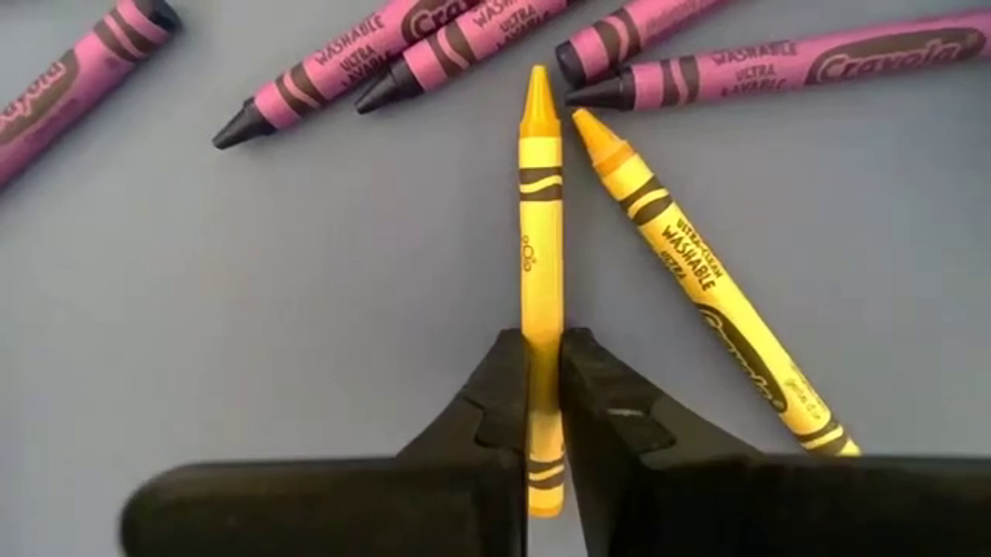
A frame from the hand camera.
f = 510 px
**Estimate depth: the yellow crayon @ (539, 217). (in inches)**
approximately 4 in

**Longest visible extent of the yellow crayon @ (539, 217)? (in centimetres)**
approximately 9 cm

